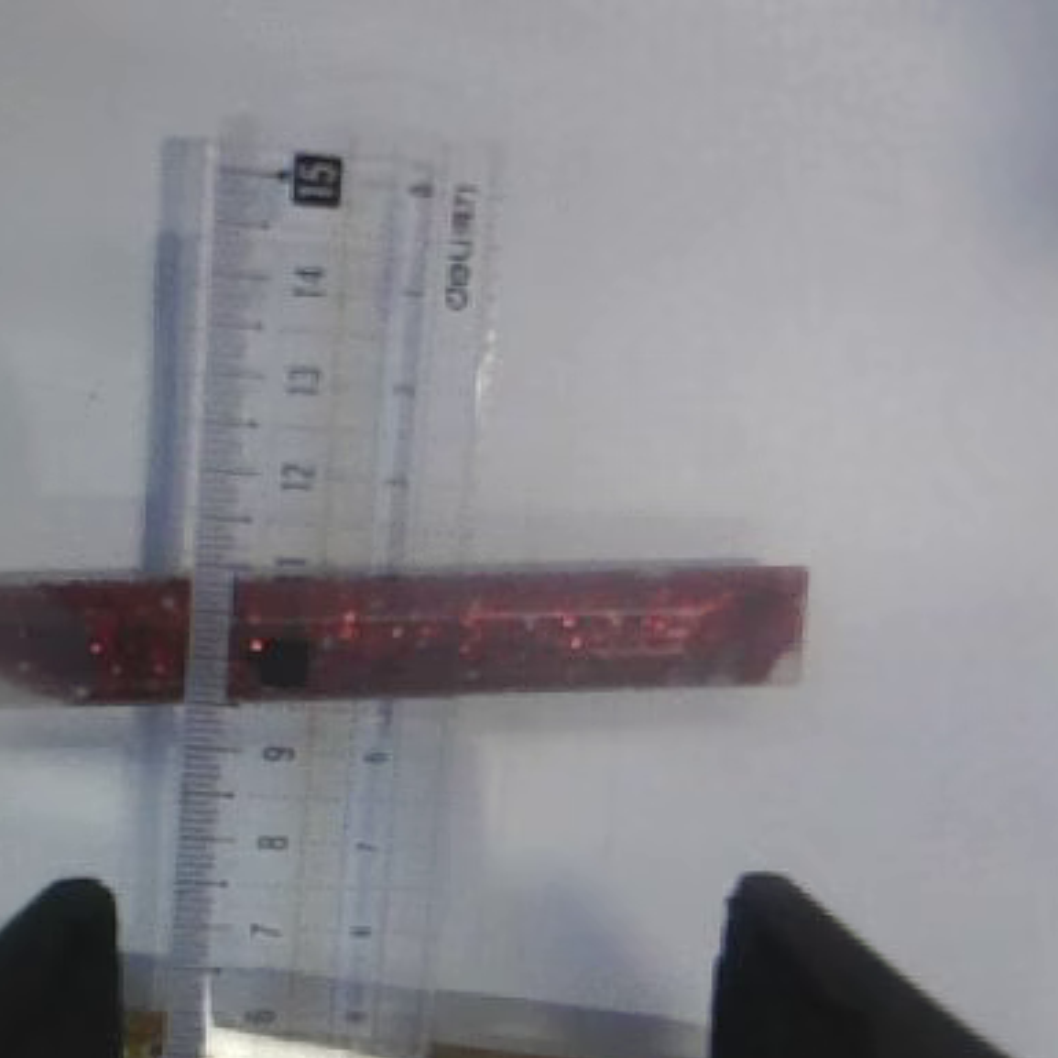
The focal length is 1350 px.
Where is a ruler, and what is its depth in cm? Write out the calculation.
Pixel: (328, 314)
Opposite edges: (186, 721), (450, 725)
Apparent size = √((450 - 186)² + (725 - 721)²) = 264 px
Real size ≈ 3.1 cm
Distance = focal length × real size / apparent size = 1350 × 3.1 / 264 = 15.9 cm
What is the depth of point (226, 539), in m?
0.149
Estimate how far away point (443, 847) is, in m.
0.163
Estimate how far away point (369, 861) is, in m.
0.162
